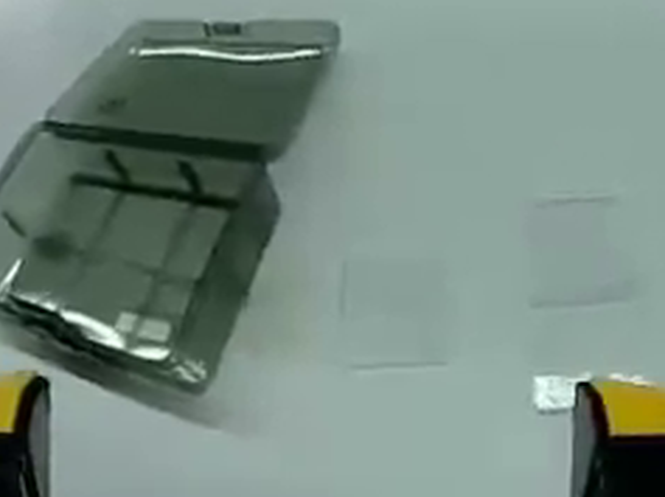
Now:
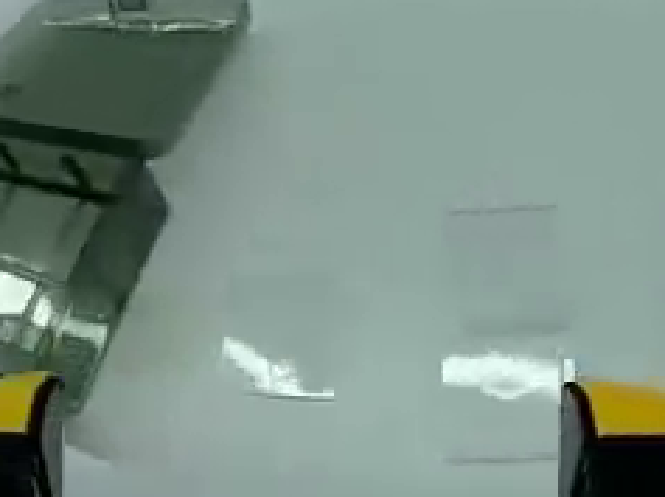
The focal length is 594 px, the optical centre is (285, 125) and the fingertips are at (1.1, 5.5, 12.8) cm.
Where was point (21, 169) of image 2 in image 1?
[131, 177]
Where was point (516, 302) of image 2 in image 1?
[588, 281]
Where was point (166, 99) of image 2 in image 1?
[276, 111]
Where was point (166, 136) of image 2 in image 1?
[282, 141]
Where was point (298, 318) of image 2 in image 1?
[407, 299]
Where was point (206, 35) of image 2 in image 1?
[299, 57]
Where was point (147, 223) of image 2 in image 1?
[263, 221]
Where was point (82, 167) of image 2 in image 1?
[197, 172]
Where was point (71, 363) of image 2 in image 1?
[198, 346]
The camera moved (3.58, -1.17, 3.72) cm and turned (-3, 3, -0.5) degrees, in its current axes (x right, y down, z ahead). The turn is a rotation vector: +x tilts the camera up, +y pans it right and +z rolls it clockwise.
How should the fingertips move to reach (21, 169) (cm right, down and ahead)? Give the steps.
Same point in image 1: (131, 177)
Lens distortion: too large to triangulate
Depth ≈ 30.6 cm
Right of the camera ≈ -14.7 cm
Down from the camera ≈ 2.5 cm
From the fingertips = (right, down, depth) - fingertips = (-14.7, 2.5, 30.6) - (1.1, 5.5, 12.8) = (-15.8, -3.0, 17.8) cm
Between the fingers? no
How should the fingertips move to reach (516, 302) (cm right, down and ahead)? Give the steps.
Same point in image 1: (588, 281)
Lens distortion: too large to triangulate
Depth ≈ 21.4 cm
Right of the camera ≈ 9.0 cm
Down from the camera ≈ 6.9 cm
From the fingertips = (right, down, depth) - fingertips = (9.0, 6.9, 21.4) - (1.1, 5.5, 12.8) = (7.9, 1.4, 8.6) cm
Between the fingers? no
